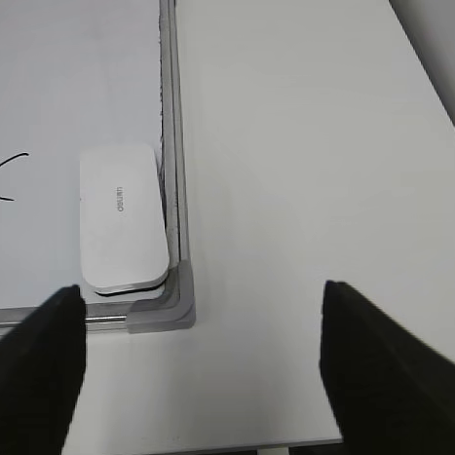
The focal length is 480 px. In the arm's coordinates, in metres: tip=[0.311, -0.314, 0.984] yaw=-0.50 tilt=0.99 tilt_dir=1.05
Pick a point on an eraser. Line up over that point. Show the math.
Eraser: pixel (122, 219)
Going straight down, the gripper lands at: (187, 438)
Offset right in the image ≈ -0.048 m
Offset up in the image ≈ 0.147 m
Image right, in the arm's axes = (cos(yaw), sin(yaw)) = (cos(-0.50), sin(-0.50)) = (0.878, -0.479)
Image up, in the arm's axes = (-sin(yaw), cos(yaw)) = (0.479, 0.878)
Move = offset right × image right + offset up × image up = -0.048 × (0.878, -0.479) + 0.147 × (0.479, 0.878) = (0.028, 0.152) m
Target = tip + move = (0.311, -0.314) + (0.028, 0.152) = (0.339, -0.162) m
Length of the move = √(0.028² + 0.152²) = 0.155 m
Already lined up (within 0.02 m)? 0.155 ≥ 0.02, so no
